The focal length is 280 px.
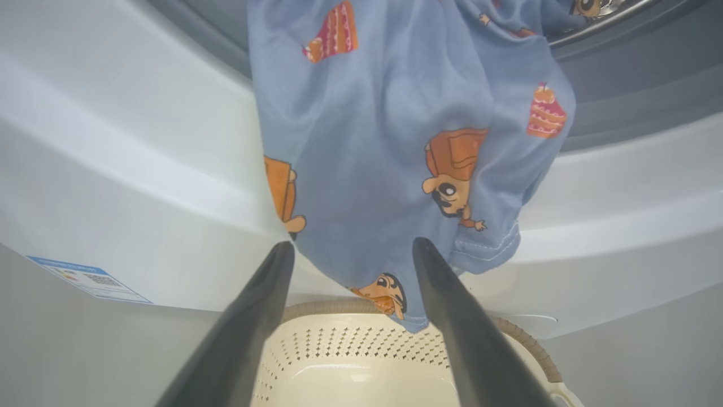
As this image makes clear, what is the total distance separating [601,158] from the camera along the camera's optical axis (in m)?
0.15

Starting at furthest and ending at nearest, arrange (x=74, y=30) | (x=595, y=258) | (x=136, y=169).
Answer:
(x=595, y=258), (x=136, y=169), (x=74, y=30)

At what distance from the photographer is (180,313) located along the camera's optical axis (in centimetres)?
35.0

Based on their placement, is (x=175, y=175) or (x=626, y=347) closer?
(x=175, y=175)

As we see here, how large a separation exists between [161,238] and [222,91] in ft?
0.41

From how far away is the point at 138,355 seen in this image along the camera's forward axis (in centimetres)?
31.7

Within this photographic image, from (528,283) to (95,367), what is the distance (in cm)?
48.2

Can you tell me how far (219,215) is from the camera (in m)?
0.17

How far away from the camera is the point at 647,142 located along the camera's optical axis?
13.8 cm

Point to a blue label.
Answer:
(90, 277)

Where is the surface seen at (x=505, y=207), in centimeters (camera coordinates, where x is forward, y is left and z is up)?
(13.6, -7.0, 0.6)

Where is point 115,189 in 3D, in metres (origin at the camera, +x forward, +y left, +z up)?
(0.143, 0.136, 0.016)

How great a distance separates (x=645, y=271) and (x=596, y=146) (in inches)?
6.01

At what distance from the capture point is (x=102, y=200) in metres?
0.15

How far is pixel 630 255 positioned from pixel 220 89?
283 millimetres

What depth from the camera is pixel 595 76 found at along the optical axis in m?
0.13

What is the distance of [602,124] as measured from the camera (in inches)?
5.29

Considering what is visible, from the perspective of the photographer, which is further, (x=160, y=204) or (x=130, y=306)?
(x=130, y=306)
